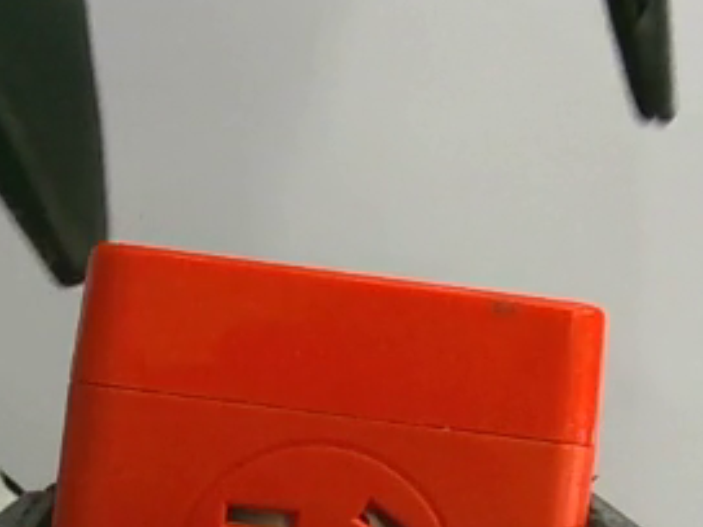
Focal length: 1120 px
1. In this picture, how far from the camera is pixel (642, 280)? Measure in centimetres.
I'd say 72.5 centimetres.
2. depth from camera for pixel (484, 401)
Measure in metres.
The depth is 0.120 metres.
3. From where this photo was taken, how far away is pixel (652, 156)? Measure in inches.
Its depth is about 28.9 inches.
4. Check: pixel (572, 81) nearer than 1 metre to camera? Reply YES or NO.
YES
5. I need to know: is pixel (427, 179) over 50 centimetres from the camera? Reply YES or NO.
YES
